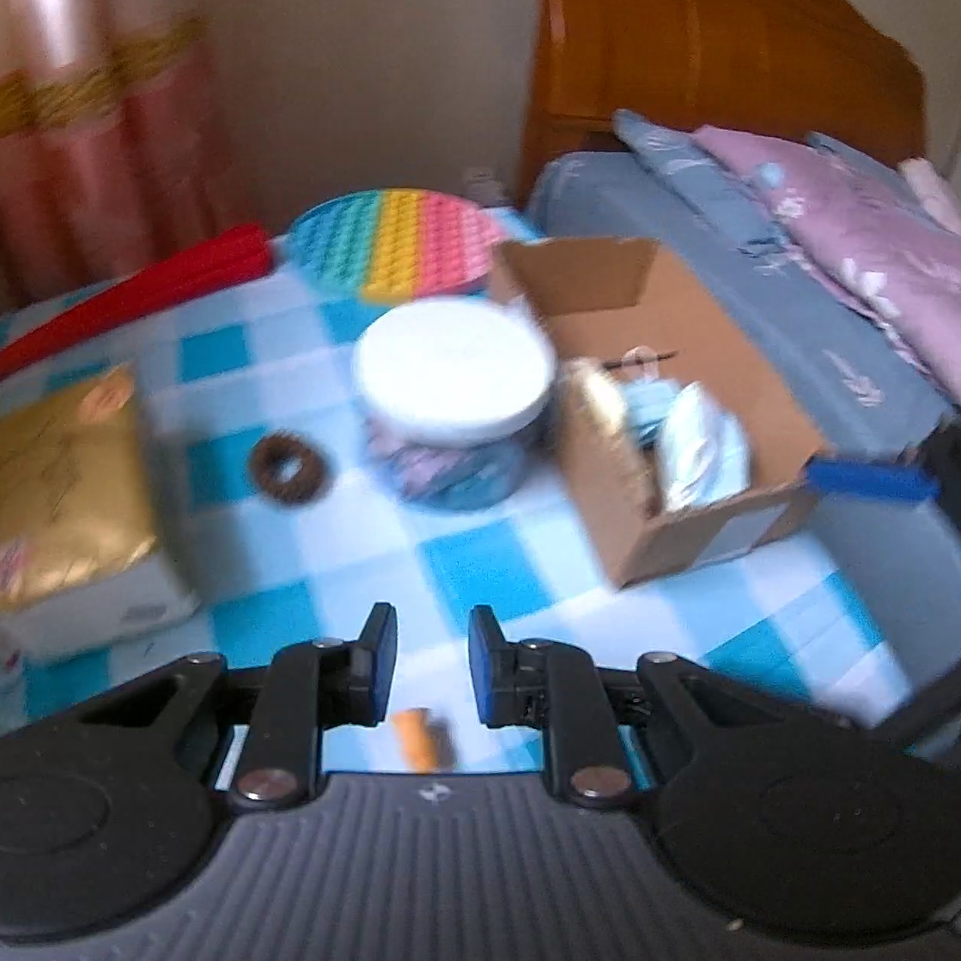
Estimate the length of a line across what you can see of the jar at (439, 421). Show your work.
True size ≈ 11.7 cm
Edges: (419, 504), (471, 299)
Size in pixels = sqrt((471 - 419)^2 + (504 - 299)^2) = 211 px
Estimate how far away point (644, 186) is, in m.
0.915
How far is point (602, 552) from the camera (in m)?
0.280
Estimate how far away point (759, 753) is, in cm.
5.9
